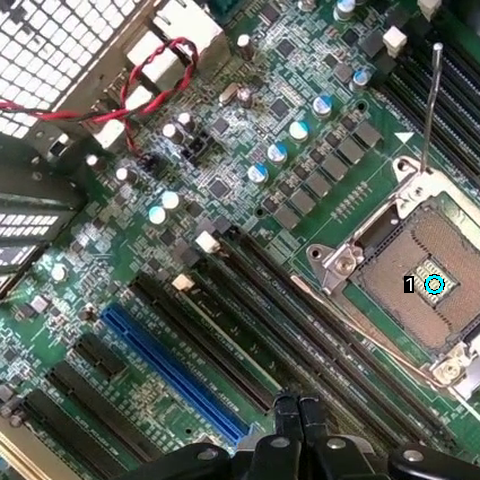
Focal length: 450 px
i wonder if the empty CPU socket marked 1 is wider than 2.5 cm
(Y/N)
Y
